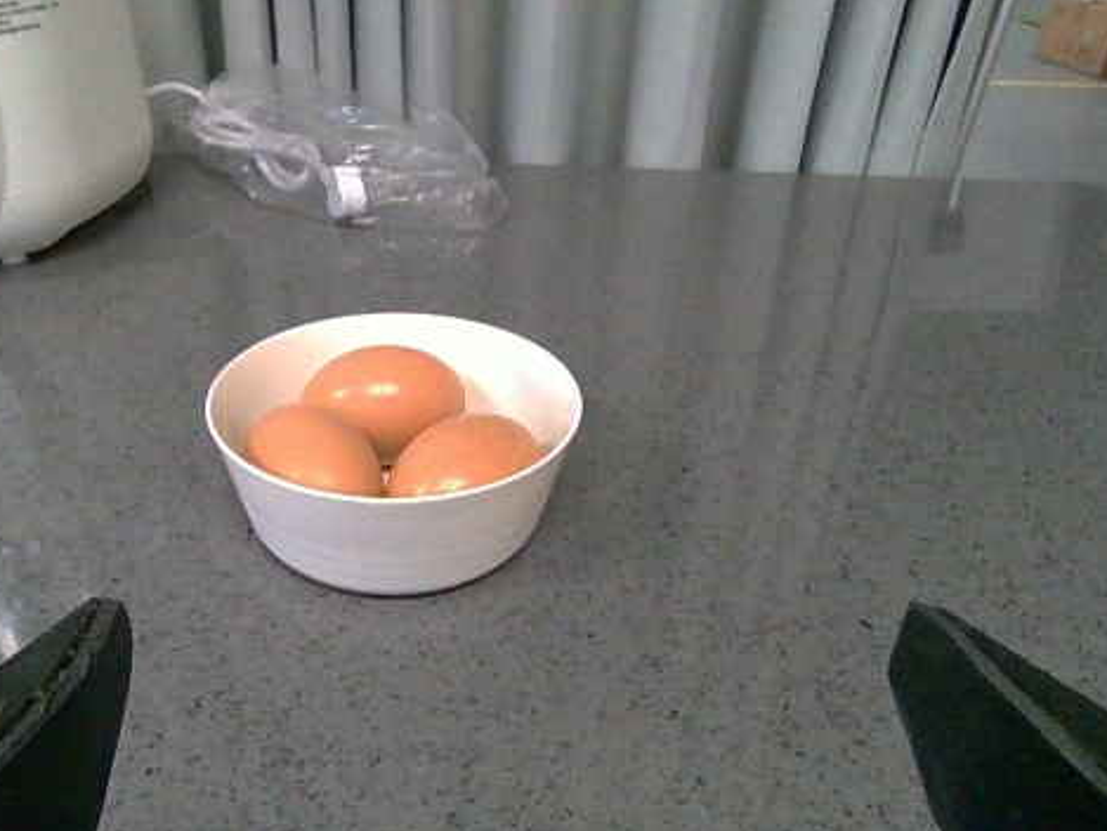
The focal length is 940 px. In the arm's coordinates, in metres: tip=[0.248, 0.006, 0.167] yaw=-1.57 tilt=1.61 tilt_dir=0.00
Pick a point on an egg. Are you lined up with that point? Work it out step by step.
Egg: at (473, 449)
Where the gripper would land, going straight down: below the picture
Gap right in the picture ≈ 0.006 m
Gap up in the picture ≈ 0.165 m
Picture right, in the arm's axes = (cos(yaw), sin(yaw)) = (cos(-1.57), sin(-1.57)) = (0.001, -1.000)
Picture up, in the arm's axes = (-sin(yaw), cos(yaw)) = (1.000, 0.001)
Move = gap right × picture right + gap up × picture up = 0.006 × (0.001, -1.000) + 0.165 × (1.000, 0.001) = (0.165, -0.006) m
Target = tip + move = (0.248, 0.006) + (0.165, -0.006) = (0.413, 0.000) m
Distance to move = √(0.165² + (-0.006)²) = 0.165 m
Lined up (within 0.02 m)? 0.165 ≥ 0.02, so no
